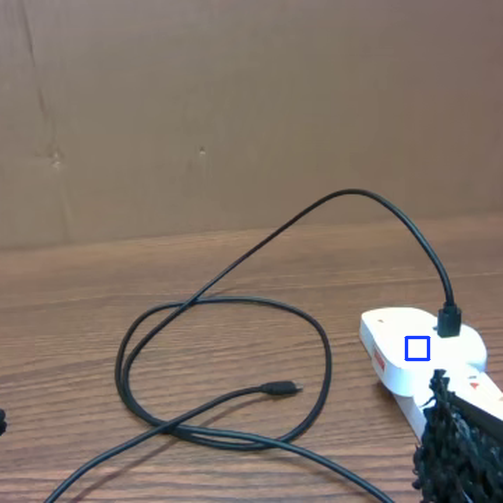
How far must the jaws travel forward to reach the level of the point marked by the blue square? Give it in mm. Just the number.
177

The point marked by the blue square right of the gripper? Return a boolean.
true

